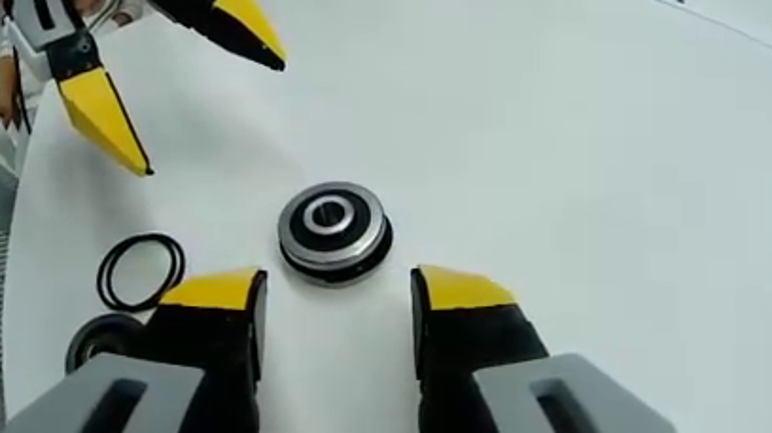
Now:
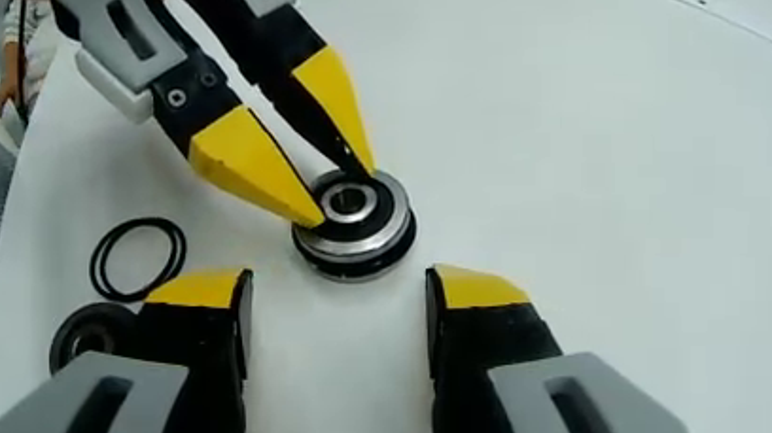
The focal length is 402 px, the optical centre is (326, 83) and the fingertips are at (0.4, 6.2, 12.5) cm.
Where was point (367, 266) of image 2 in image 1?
[349, 272]
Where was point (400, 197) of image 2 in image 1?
[375, 208]
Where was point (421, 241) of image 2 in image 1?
[399, 249]
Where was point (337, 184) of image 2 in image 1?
[318, 198]
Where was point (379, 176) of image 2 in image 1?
[356, 189]
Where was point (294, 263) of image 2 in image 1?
[282, 272]
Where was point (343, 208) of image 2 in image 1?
[324, 221]
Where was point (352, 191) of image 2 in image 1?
[332, 204]
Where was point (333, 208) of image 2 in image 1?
[315, 221]
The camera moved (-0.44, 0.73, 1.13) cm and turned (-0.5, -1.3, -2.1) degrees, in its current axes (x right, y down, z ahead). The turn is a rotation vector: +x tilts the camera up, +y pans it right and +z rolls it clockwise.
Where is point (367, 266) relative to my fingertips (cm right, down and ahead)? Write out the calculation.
In image 1: (349, 272)
Lens distortion: too large to triangulate
Depth by eye: about 12.1 cm
Right of the camera: about 1.3 cm
Down from the camera: about 6.0 cm
Offset = (right, down, depth) - fingertips = (1.3, 6.0, 12.1) - (0.4, 6.2, 12.5) = (0.9, -0.2, -0.4) cm
If I closed now, would that point be between the fingertips? yes
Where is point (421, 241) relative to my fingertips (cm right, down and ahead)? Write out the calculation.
In image 1: (399, 249)
Lens distortion: too large to triangulate
Depth by eye: about 13.5 cm
Right of the camera: about 3.4 cm
Down from the camera: about 5.7 cm
Offset = (right, down, depth) - fingertips = (3.4, 5.7, 13.5) - (0.4, 6.2, 12.5) = (3.0, -0.5, 1.0) cm
If I closed now, would that point be between the fingertips? maybe
